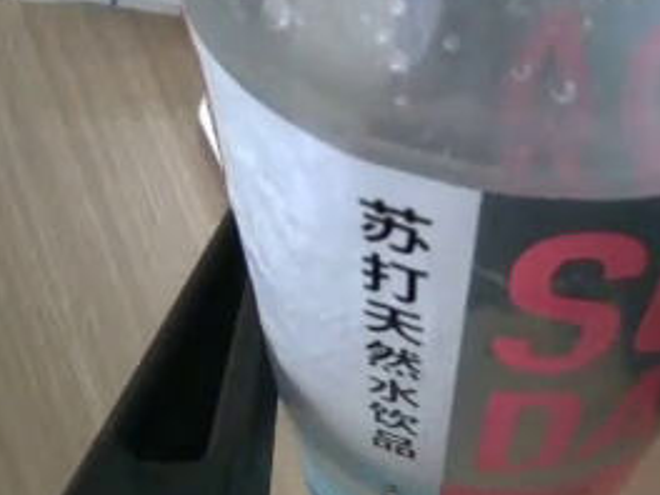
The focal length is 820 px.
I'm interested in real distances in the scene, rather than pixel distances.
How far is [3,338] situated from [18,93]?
0.127m

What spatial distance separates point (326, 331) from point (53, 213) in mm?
345

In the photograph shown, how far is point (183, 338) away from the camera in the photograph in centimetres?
9.4

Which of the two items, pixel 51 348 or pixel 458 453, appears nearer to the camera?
pixel 458 453

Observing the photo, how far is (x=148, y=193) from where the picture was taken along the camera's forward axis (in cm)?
41.3

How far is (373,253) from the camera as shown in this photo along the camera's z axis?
0.213ft

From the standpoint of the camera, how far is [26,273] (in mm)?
382

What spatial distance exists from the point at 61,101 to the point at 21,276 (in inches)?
3.78

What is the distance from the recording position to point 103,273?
390mm

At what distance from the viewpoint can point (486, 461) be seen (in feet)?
0.282

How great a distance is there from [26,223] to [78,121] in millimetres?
61

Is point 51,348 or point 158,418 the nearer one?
point 158,418

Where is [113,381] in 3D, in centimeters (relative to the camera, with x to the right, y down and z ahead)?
(-9.4, 5.9, 37.0)

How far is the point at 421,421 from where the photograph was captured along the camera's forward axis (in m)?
0.082

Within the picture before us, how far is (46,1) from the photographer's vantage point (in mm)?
430

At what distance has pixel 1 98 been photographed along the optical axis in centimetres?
41.5

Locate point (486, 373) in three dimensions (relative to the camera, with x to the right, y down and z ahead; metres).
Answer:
(0.014, 0.011, 0.073)

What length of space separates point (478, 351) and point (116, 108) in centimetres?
38.6

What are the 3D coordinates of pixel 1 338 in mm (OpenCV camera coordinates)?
(-141, 39, 367)

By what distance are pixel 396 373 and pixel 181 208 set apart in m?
0.348
